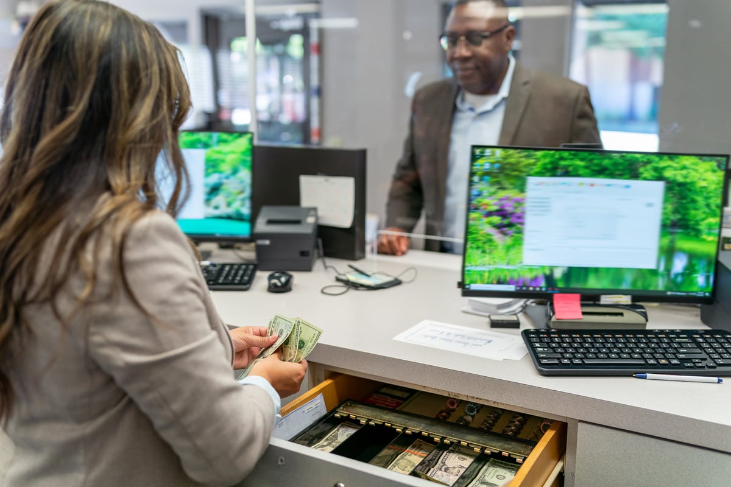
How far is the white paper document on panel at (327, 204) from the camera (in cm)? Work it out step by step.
Edge pixels: (300, 201), (355, 201)
True size parallel to the image plane ≈ 17.5 cm
Apparent size = 355 − 300 = 55 px
Focal length ≈ 640 px
Depth = focal length × true size ÷ apparent size = 640 × 17.5 ÷ 55 = 203.6 cm
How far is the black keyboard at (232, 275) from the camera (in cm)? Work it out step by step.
Edge pixels: (201, 269), (257, 269)
True size parallel to the image plane ≈ 15.4 cm
Apparent size = 257 − 201 = 56 px
Depth = focal length × true size ÷ apparent size = 640 × 15.4 ÷ 56 = 176.0 cm
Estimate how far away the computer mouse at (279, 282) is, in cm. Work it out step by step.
Edge pixels: (267, 281), (292, 281)
True size parallel to the image plane ≈ 6.7 cm
Apparent size = 292 − 267 = 25 px
Depth = focal length × true size ÷ apparent size = 640 × 6.7 ÷ 25 = 171.5 cm
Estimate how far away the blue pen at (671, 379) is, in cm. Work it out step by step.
Edge pixels: (632, 375), (723, 380)
True size parallel to the image plane ≈ 15.9 cm
Apparent size = √((723 − 632)² + (380 − 375)²) = 91 px
Depth = focal length × true size ÷ apparent size = 640 × 15.9 ÷ 91 = 111.8 cm
